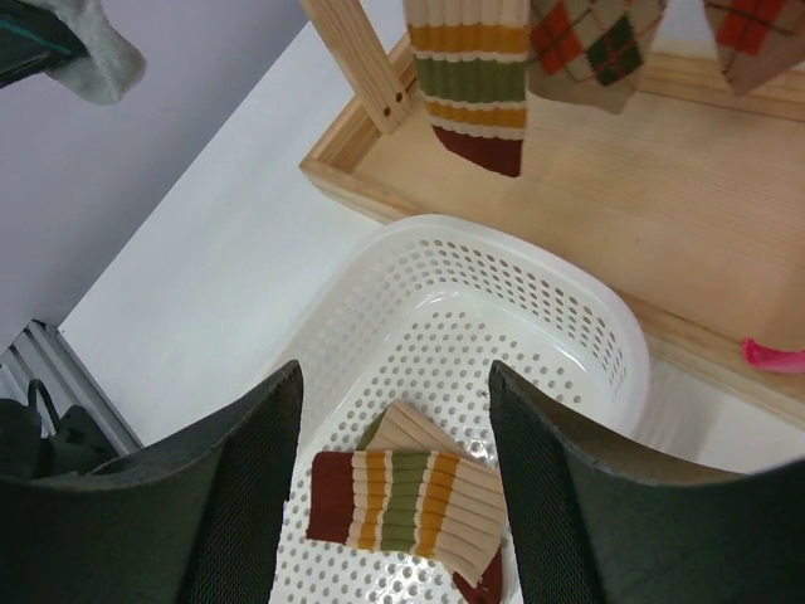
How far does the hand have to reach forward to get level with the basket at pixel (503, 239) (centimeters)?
Around 17.3 centimeters forward.
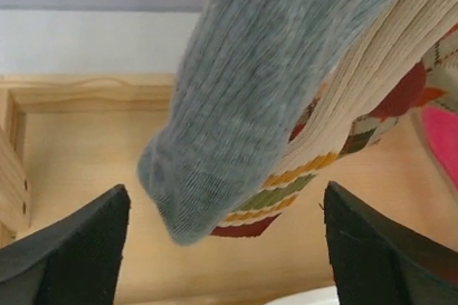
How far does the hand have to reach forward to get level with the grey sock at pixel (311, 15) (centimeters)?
Around 2.4 centimeters forward.
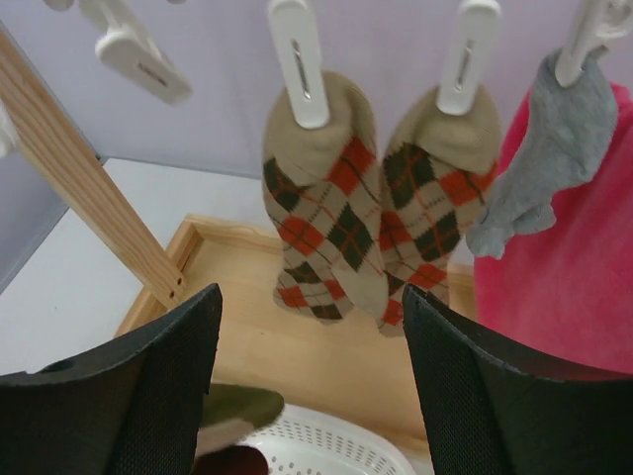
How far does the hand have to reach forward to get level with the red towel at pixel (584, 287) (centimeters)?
Around 6.9 centimeters forward.
